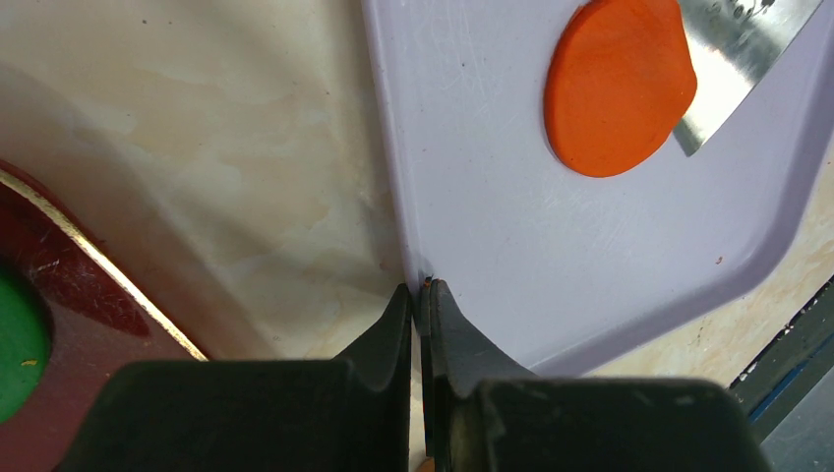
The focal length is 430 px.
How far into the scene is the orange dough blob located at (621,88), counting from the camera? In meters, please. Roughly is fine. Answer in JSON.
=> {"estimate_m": 0.15}
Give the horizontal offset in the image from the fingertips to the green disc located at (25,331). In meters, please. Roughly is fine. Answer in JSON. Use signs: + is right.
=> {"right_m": -0.09}
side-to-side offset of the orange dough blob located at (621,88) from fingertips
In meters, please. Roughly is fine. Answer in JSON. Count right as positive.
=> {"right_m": 0.07}
